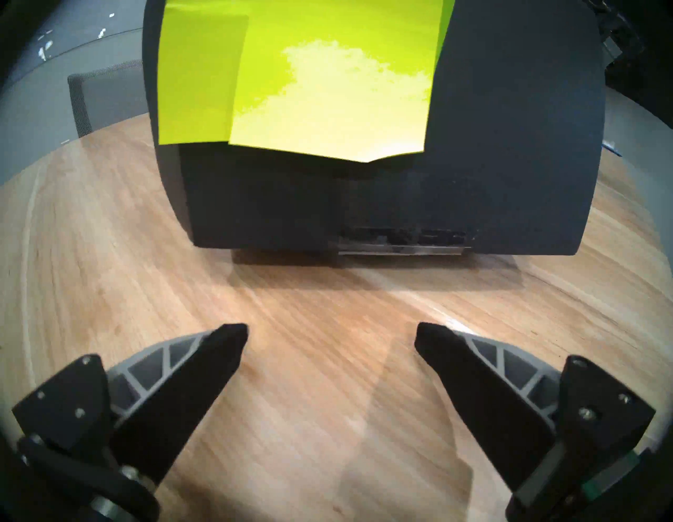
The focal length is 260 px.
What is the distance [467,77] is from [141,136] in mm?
542

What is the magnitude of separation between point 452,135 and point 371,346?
0.343 ft

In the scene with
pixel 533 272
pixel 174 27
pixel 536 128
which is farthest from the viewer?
pixel 533 272

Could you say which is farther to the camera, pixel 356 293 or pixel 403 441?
pixel 356 293

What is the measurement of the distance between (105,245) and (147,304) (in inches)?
3.57

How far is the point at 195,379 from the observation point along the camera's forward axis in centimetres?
7.4

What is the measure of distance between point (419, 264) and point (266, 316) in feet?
0.341

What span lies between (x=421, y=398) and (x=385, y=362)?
2.2 cm

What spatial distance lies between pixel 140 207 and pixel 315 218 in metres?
0.200

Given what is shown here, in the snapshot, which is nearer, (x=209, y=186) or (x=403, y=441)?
(x=403, y=441)

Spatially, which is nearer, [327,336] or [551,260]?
[327,336]

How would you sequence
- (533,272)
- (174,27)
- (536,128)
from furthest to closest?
(533,272)
(536,128)
(174,27)

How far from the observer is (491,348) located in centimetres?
7.7

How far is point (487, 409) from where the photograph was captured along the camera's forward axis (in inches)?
2.60

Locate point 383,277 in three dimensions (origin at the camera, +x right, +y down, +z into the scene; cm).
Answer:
(3.1, 1.1, 16.1)

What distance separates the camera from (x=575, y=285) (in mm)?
159

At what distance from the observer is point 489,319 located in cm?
13.8

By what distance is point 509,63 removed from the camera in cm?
9.2

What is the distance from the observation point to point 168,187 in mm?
136

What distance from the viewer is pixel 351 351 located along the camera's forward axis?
123 millimetres

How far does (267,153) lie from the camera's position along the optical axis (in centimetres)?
10.8

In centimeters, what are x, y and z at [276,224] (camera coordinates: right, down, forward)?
(-2.8, -1.7, 12.3)

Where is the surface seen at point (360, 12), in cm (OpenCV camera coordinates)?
(1.0, -9.8, 8.5)
